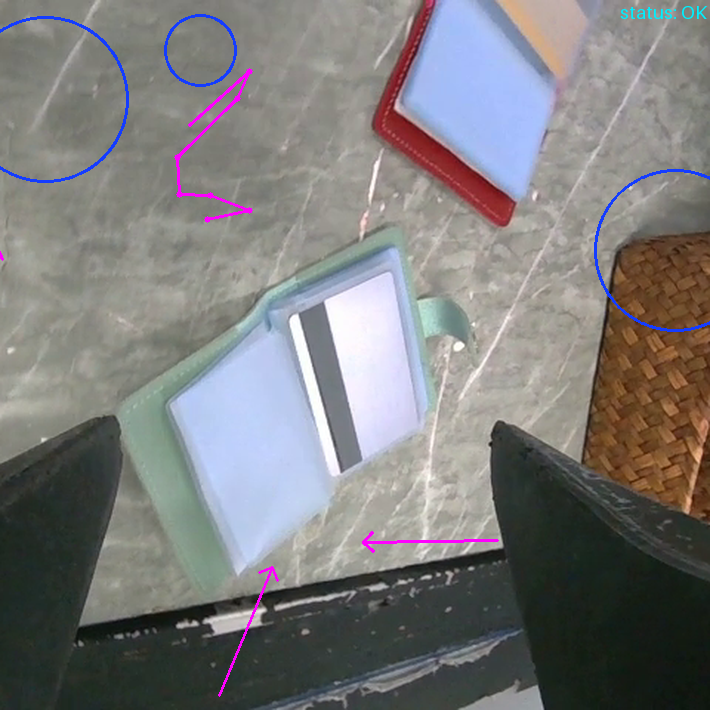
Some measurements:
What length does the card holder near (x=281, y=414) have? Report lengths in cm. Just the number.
16.4
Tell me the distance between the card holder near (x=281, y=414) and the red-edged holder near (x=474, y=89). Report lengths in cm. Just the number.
17.3
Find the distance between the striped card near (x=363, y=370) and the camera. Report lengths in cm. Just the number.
29.2
